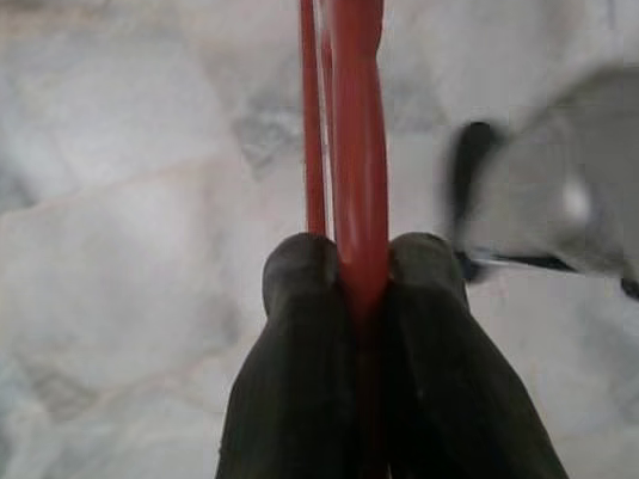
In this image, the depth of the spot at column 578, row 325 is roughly 595 mm.
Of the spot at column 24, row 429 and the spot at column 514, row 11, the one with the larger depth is the spot at column 24, row 429.
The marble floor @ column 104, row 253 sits 623 mm from the camera.
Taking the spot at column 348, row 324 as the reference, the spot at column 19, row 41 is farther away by 512 mm.
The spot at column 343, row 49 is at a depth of 72 mm.
